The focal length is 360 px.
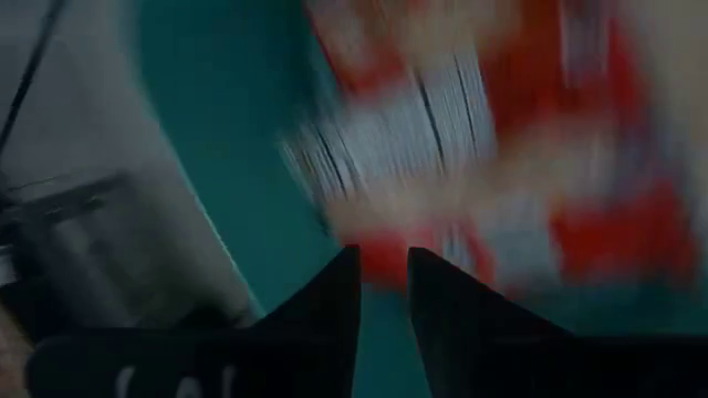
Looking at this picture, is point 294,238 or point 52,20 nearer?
point 294,238

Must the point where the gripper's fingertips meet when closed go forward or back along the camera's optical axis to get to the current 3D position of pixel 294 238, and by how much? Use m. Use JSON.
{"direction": "forward", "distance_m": 0.095}

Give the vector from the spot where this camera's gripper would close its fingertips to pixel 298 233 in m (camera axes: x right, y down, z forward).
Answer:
(-0.044, -0.001, 0.098)

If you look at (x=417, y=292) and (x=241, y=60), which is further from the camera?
(x=241, y=60)

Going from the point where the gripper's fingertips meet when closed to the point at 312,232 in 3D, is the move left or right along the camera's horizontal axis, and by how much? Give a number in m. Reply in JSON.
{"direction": "left", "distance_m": 0.036}

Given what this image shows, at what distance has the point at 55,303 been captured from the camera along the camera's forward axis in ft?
6.79

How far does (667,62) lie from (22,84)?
11.055 ft

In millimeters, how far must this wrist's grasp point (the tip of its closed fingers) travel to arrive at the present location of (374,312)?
124

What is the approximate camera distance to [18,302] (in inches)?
77.50

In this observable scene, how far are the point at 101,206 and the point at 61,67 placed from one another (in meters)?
0.89

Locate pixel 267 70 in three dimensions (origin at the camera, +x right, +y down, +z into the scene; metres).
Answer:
(-0.049, -0.073, 0.197)

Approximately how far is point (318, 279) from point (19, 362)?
2.33 metres

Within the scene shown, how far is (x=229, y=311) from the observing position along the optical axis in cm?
211.4

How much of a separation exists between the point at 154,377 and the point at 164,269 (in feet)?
8.75

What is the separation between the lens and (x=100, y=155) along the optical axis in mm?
2250

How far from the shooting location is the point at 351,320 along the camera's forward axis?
0.08 meters

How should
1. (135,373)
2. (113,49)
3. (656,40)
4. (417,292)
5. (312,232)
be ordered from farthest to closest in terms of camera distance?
1. (113,49)
2. (312,232)
3. (656,40)
4. (417,292)
5. (135,373)

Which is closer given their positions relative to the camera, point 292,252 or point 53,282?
point 292,252

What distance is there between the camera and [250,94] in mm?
196

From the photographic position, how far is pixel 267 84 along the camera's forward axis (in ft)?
0.65

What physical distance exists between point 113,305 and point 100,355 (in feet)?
8.74

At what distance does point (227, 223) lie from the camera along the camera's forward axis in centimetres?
17.6

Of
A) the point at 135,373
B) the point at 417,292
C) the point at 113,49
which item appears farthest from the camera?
the point at 113,49

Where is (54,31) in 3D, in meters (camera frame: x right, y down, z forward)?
(-1.676, -0.951, 1.972)

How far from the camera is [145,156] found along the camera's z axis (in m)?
1.99

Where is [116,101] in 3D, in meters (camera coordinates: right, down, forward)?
(-1.302, -0.551, 1.928)

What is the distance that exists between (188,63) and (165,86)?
0.66 inches
